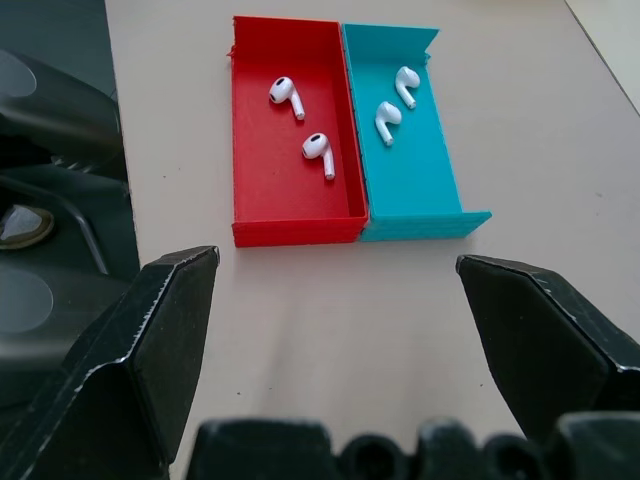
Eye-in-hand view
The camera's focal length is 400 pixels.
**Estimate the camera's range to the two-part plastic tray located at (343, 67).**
Judging by eye, the two-part plastic tray located at (343, 67) is 26.1 centimeters from the camera.

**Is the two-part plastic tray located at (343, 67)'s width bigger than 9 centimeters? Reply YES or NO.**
YES

